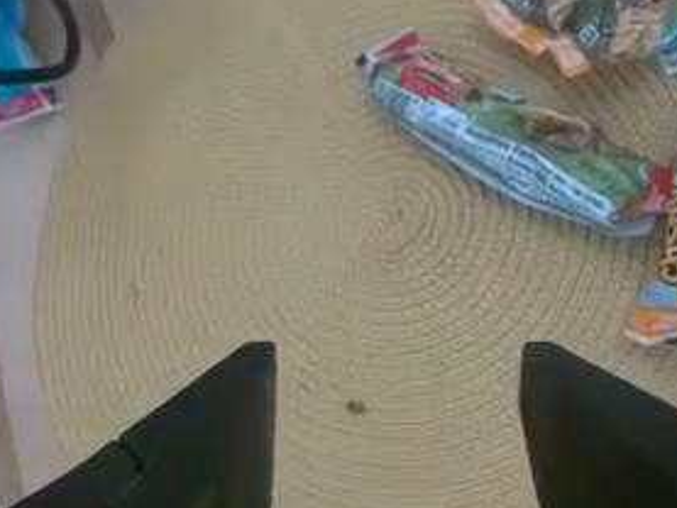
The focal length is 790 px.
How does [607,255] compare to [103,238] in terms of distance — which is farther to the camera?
[103,238]

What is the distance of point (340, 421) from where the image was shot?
31.6 cm

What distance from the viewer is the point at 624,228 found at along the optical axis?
0.273 metres

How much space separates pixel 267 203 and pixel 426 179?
0.073 m

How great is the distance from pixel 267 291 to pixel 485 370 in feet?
0.326

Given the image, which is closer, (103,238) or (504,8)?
(504,8)

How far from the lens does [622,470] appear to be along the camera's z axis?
0.078 metres

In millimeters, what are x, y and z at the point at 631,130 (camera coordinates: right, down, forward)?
(110, -46, 298)

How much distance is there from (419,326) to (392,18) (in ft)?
0.456

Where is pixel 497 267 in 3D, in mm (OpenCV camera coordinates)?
(61, 5, 306)

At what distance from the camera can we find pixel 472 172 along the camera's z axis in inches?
12.08

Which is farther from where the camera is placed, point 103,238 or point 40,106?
point 40,106

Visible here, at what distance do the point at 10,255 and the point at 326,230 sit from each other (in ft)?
0.582

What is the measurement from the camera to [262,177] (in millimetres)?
357

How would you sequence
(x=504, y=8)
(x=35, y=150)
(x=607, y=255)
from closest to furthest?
(x=607, y=255)
(x=504, y=8)
(x=35, y=150)

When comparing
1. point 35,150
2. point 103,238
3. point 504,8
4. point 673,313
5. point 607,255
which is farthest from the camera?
point 35,150

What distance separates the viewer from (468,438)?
0.295 metres

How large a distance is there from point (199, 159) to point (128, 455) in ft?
1.021

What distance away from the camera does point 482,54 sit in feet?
1.082

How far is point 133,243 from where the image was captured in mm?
376

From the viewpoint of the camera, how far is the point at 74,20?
421 mm

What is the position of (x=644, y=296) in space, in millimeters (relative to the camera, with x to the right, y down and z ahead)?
(106, 15, 276)

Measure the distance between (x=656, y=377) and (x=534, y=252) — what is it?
6.2 cm
